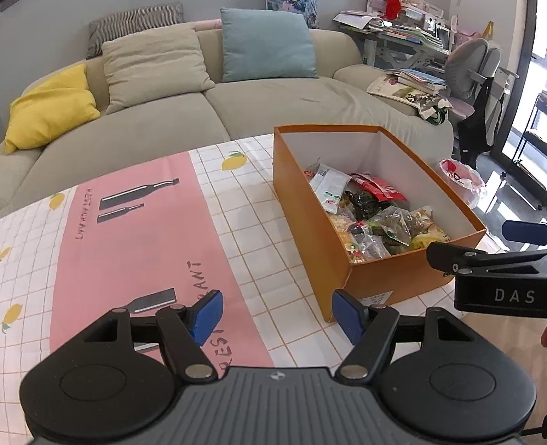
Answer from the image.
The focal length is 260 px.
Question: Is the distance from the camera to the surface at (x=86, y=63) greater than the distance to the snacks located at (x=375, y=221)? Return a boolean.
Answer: True

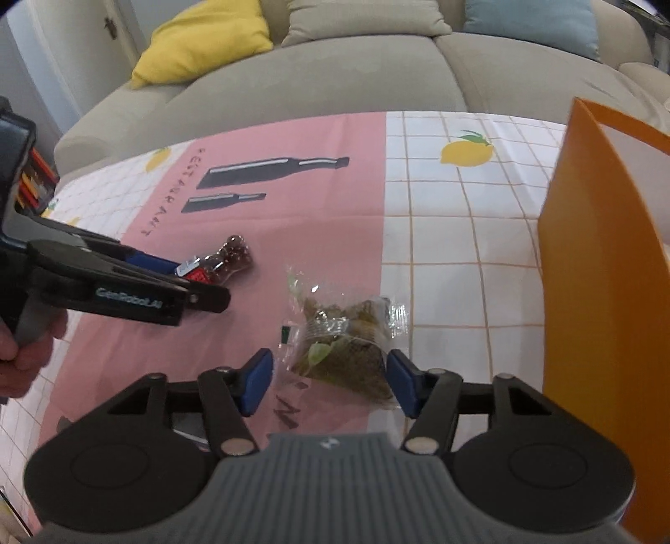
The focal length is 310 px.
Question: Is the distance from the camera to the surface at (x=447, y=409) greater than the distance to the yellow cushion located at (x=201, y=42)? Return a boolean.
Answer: False

